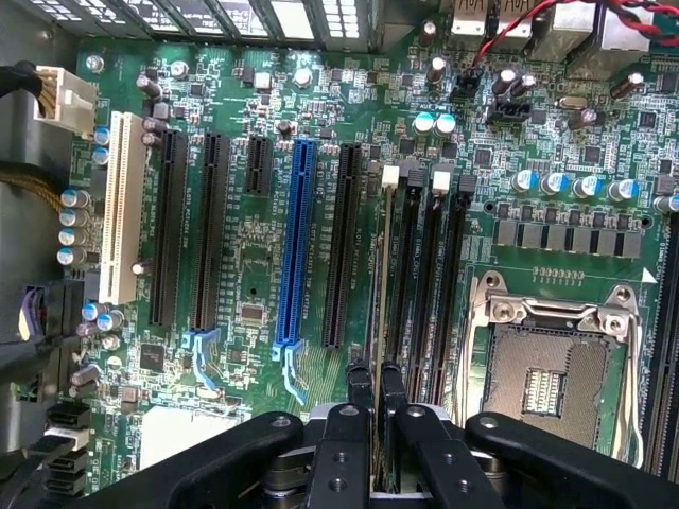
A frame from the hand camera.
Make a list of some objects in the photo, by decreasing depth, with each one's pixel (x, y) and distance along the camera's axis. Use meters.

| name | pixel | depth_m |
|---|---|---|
| white power connector | [75, 100] | 0.181 |
| green computer motherboard | [510, 241] | 0.178 |

